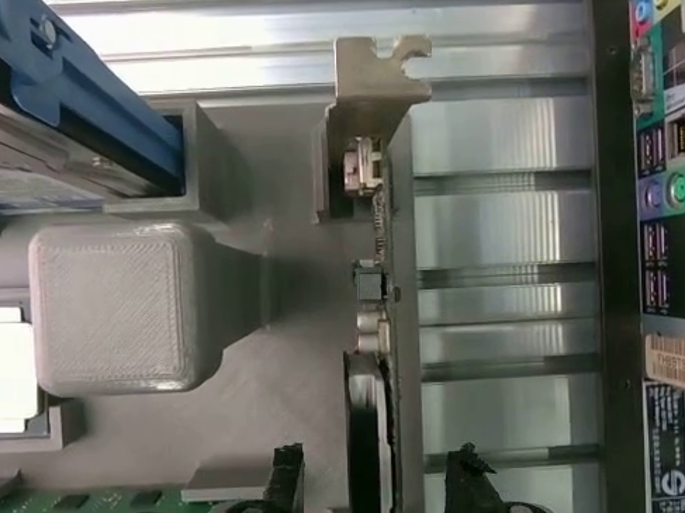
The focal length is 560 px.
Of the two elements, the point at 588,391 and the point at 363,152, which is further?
the point at 588,391

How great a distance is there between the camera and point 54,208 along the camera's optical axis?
0.213 meters

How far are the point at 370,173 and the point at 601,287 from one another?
0.397 feet

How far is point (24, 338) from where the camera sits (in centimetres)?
21.2

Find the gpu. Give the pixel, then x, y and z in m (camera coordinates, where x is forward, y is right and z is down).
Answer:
(380,374), at (0.156, 0.011, 0.034)

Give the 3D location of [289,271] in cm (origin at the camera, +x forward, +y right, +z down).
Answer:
(23.1, -2.2, 0.7)

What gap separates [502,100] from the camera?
23.8 cm

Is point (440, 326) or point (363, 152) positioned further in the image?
point (440, 326)

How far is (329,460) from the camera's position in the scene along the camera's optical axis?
0.747 feet

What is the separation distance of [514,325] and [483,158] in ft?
0.239

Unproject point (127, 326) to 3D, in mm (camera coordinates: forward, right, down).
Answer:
(88, -34, 11)

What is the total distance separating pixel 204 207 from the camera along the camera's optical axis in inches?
7.78

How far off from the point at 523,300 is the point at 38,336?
19.4 centimetres

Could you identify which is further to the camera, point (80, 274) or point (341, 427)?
point (341, 427)

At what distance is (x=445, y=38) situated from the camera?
239 mm

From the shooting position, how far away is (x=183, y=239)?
0.298ft

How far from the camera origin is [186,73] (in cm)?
24.0

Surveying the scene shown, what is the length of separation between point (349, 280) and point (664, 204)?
0.122 meters
